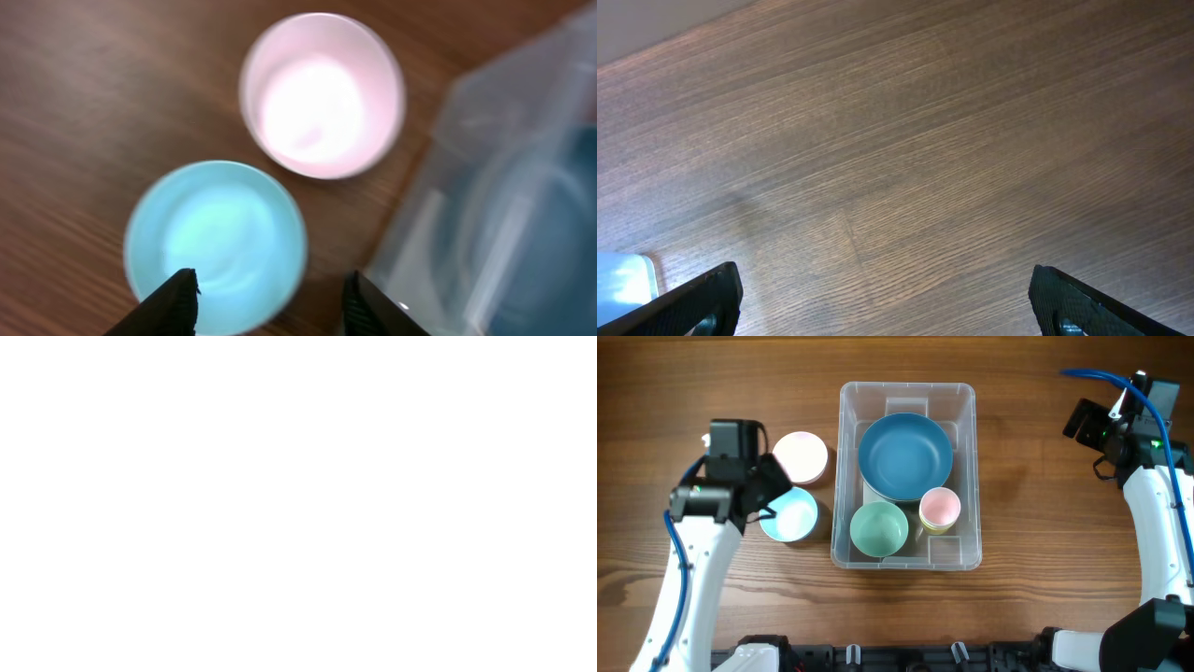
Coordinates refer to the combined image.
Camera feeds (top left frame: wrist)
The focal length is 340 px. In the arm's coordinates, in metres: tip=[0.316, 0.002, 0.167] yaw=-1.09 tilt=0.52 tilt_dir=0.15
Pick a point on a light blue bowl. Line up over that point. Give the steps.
Light blue bowl: at (215, 242)
Spot straight below the gripper: (230, 214)
Error right in the image ≈ -0.012 m
Error up in the image ≈ -0.022 m
Image right, in the arm's axes = (cos(yaw), sin(yaw)) = (cos(-1.09), sin(-1.09)) = (0.462, -0.887)
Image up, in the arm's axes = (-sin(yaw), cos(yaw)) = (0.887, 0.462)
Move = error right · image right + error up · image up = -0.012 · (0.462, -0.887) + (-0.022) · (0.887, 0.462) = (-0.025, 0.000) m
New position = tip + move = (0.316, 0.002) + (-0.025, 0.000) = (0.291, 0.002) m
Distance to move = √((-0.025)² + 0.000²) = 0.025 m
Lined up to begin with (within 0.02 m)? 0.025 ≥ 0.02, so no
